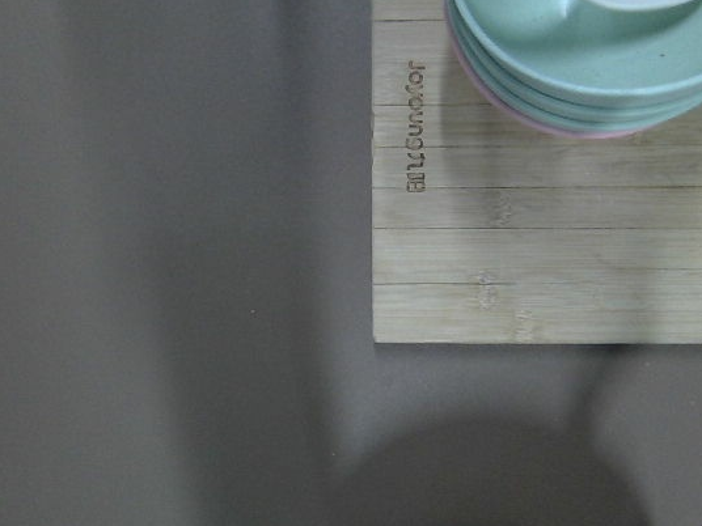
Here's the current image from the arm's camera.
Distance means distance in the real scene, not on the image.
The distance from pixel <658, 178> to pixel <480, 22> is 150 mm.
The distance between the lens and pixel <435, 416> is 351 mm.
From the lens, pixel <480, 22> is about 240 mm away.
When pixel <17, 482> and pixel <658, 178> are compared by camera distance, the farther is pixel <17, 482>.
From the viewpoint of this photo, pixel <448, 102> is 328 mm away.
